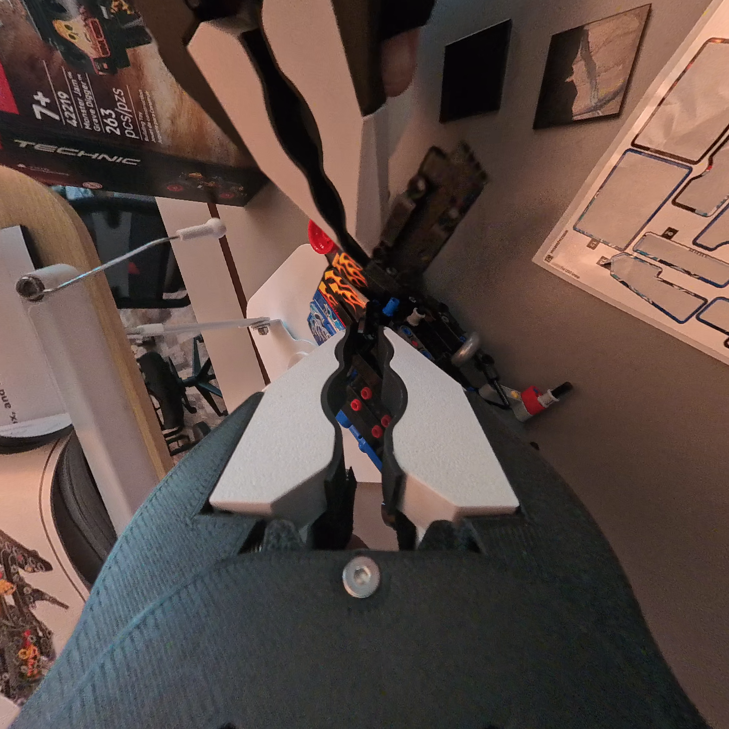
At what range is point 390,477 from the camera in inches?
2.93

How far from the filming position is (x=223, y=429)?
8.1 cm

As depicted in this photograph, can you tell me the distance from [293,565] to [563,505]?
5.5 cm

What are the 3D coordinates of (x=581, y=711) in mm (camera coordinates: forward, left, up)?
(37, -26, -42)

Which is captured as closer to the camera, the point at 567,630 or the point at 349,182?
the point at 567,630

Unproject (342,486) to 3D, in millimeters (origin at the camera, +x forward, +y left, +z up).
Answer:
(321, 23, -128)

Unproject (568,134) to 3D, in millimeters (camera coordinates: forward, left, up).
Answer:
(135, -90, 102)

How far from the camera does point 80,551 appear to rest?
5.78 inches

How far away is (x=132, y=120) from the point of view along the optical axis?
0.19 meters

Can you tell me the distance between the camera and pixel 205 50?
105mm

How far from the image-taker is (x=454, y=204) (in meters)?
0.13

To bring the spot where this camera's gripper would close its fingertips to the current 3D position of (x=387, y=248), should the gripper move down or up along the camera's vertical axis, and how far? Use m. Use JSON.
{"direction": "up", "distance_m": 0.040}

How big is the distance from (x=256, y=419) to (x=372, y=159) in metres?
0.10

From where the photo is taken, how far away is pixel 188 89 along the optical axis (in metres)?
0.12

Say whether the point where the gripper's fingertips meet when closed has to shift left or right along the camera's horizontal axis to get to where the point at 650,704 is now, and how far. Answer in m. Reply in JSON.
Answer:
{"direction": "right", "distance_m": 0.036}

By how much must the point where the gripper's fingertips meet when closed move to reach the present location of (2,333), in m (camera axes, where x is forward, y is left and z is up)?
(0.005, 0.185, 0.000)

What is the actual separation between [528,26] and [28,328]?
0.27 metres

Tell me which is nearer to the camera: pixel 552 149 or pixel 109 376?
pixel 552 149

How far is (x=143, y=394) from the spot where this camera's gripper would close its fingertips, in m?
0.14

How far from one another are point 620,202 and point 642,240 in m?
0.02

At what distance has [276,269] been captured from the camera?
1.009 ft

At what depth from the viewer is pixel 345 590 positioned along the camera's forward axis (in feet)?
0.16

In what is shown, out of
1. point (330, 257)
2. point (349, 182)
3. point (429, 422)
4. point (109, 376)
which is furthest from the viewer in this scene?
point (330, 257)

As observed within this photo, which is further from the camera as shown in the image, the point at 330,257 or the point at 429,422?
the point at 330,257

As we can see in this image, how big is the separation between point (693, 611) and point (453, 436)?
7.45 inches

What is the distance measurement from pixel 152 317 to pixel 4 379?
3731 millimetres

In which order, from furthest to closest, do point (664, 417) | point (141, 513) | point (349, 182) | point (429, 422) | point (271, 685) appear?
point (664, 417) → point (349, 182) → point (429, 422) → point (141, 513) → point (271, 685)
